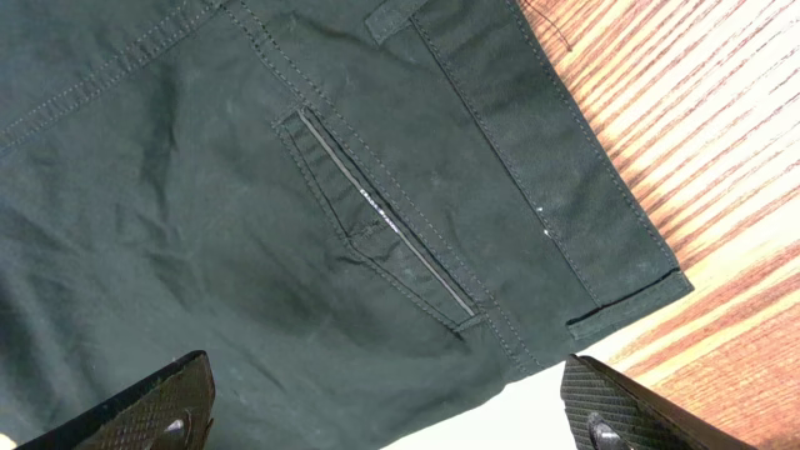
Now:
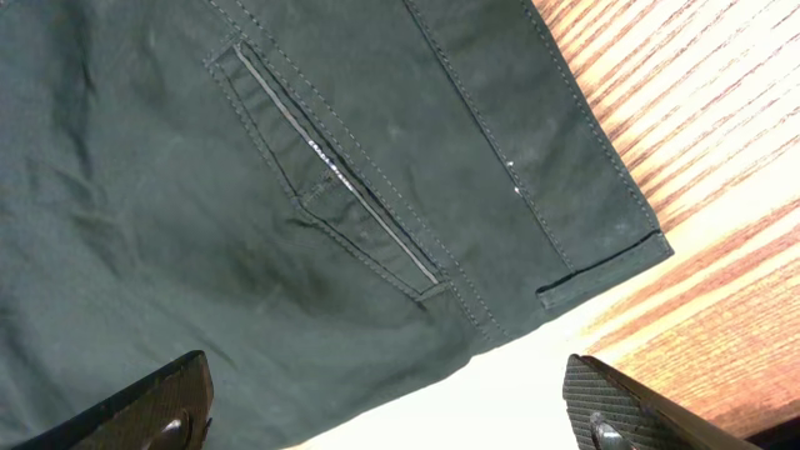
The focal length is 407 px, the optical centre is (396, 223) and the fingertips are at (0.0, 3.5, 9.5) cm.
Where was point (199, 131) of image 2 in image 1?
[264, 181]
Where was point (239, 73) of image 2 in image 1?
[301, 132]
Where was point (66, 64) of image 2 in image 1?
[157, 127]
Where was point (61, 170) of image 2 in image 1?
[143, 214]
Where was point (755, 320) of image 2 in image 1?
[780, 352]
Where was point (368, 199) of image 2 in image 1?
[411, 240]
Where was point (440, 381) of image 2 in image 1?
[476, 407]
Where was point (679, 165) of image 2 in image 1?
[694, 209]
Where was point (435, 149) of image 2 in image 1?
[472, 196]
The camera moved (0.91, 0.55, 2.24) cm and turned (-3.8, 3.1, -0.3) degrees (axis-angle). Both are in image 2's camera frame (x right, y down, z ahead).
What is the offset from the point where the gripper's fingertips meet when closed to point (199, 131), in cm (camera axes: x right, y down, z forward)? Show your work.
Match in image 1: (264, 181)
Lens distortion: small
With the camera's turn undone = (264, 181) rotated by (3.8, -3.1, 0.3) degrees = (238, 152)
Shift in x = 238 − 199 = 39 px
Pixels from centre = 238 − 396 = -158 px
Depth = (focal length × move right − pixels from centre × move ahead) ÷ shift = (407 × 0.91 − (-158) × 2.24) ÷ 39 = (370.37 − (-353.92)) ÷ 39 = 724.29 ÷ 39 = 18.6 cm
Right of the camera = (x − centre x) × depth ÷ focal length = (199 − 396) × 18.6 ÷ 407 = -9.0 cm
Down from the camera = (y − centre y) × depth ÷ focal length = (131 − 223) × 18.6 ÷ 407 = -4.2 cm
From the fingertips = (right, down, depth) − fingertips = (-9.0, -4.2, 18.6) − (0.0, 3.5, 9.5) = (-9.0, -7.7, 9.1) cm
Would closing now pinch that exact spot? no
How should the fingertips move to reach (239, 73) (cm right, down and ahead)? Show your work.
Match in image 1: (301, 132)
Lens distortion: small
With the camera's turn undone = (301, 132) rotated by (3.8, -3.1, 0.3) degrees = (276, 101)
Shift in x = 276 − 239 = 37 px
Pixels from centre = 276 − 396 = -120 px
Depth = (focal length × move right − pixels from centre × move ahead) ÷ shift = (407 × 0.91 − (-120) × 2.24) ÷ 37 = (370.37 − (-268.8)) ÷ 37 = 639.17 ÷ 37 = 17.3 cm
Right of the camera = (x − centre x) × depth ÷ focal length = (239 − 396) × 17.3 ÷ 407 = -6.7 cm
Down from the camera = (y − centre y) × depth ÷ focal length = (73 − 223) × 17.3 ÷ 407 = -6.4 cm
From the fingertips = (right, down, depth) − fingertips = (-6.7, -6.4, 17.3) − (0.0, 3.5, 9.5) = (-6.7, -9.9, 7.8) cm
Would closing now pinch that exact spot? no
